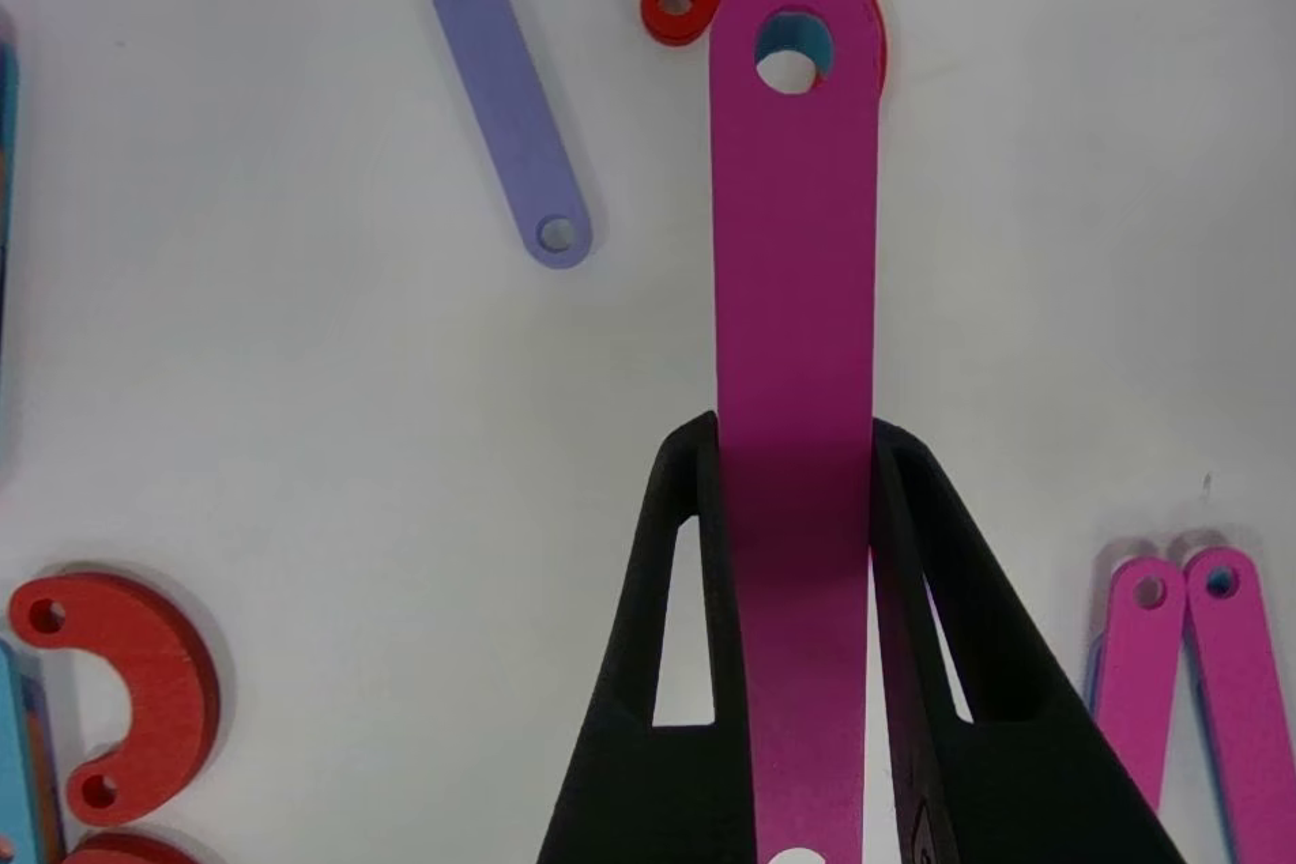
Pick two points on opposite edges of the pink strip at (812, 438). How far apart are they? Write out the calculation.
Physical size ≈ 2.1 cm
Endpoints: (719, 438), (871, 438)
Apparent size = 871 - 719 = 152 px
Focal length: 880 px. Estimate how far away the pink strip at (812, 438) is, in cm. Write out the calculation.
Distance from the camera = focal length × physical size / apparent size = 880 × 2.1 / 152 = 12.2 cm
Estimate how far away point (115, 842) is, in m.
0.245
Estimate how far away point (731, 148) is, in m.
0.109
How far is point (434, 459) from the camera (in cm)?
24.1
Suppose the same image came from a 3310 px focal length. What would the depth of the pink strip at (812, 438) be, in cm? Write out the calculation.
Distance from the camera = focal length × physical size / apparent size = 3310 × 2.1 / 152 = 45.7 cm
